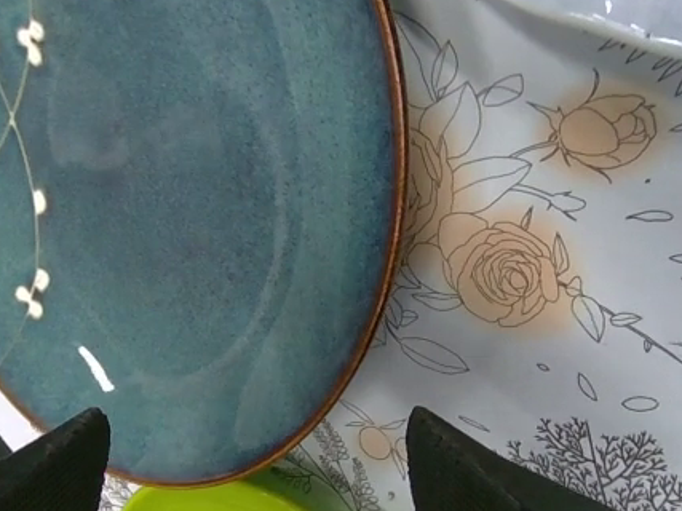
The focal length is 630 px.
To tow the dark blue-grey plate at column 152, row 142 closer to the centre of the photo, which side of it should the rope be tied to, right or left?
right
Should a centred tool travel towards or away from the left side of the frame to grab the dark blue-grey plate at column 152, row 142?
towards
